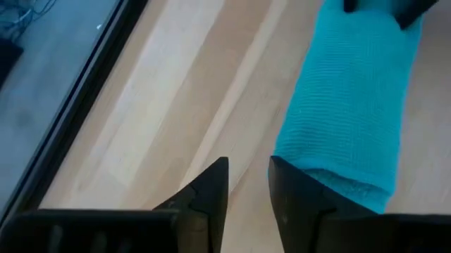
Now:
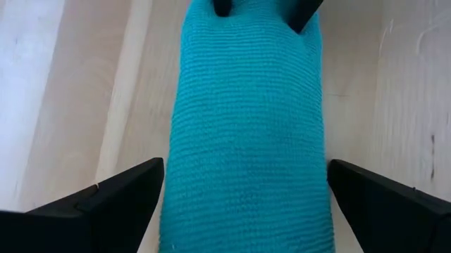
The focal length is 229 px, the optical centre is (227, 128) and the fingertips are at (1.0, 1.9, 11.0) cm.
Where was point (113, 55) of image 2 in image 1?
[243, 48]
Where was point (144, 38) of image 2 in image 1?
[270, 35]
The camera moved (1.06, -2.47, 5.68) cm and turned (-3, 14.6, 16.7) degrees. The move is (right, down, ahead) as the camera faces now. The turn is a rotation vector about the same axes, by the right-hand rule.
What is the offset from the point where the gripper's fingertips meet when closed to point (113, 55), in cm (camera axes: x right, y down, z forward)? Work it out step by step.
Same point in image 1: (243, 48)
Lens distortion: small
Without the rotation = (243, 48) rotated by (3, -14.6, -16.7) degrees = (158, 39)
Shift in x = 158 − 113 = 45 px
Pixels from centre = 158 − 227 = -69 px
Depth = (focal length × move right − pixels from centre × move ahead) / shift = (229 × 1.06 − (-69) × 5.68) / 45 = (242.74 − (-391.92)) / 45 = 634.66 / 45 = 14.1 cm
Right of the camera = (x − centre x) × depth / focal length = (113 − 227) × 14.1 / 229 = -7.0 cm
Down from the camera = (y − centre y) × depth / focal length = (55 − 128) × 14.1 / 229 = -4.5 cm
Offset = (right, down, depth) − fingertips = (-7.0, -4.5, 14.1) − (1.0, 1.9, 11.0) = (-8.0, -6.4, 3.1) cm
If I closed now, would that point be between the fingertips? no
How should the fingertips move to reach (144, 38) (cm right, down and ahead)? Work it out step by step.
Same point in image 1: (270, 35)
Lens distortion: small
Without the rotation = (270, 35) rotated by (3, -14.6, -16.7) degrees = (181, 21)
Shift in x = 181 − 144 = 37 px
Pixels from centre = 181 − 227 = -46 px
Depth = (focal length × move right − pixels from centre × move ahead) / shift = (229 × 1.06 − (-46) × 5.68) / 37 = (242.74 − (-261.28)) / 37 = 504.02 / 37 = 13.6 cm
Right of the camera = (x − centre x) × depth / focal length = (144 − 227) × 13.6 / 229 = -4.9 cm
Down from the camera = (y − centre y) × depth / focal length = (38 − 128) × 13.6 / 229 = -5.3 cm
Offset = (right, down, depth) − fingertips = (-4.9, -5.3, 13.6) − (1.0, 1.9, 11.0) = (-5.9, -7.2, 2.6) cm
If I closed now, would that point be between the fingertips? no
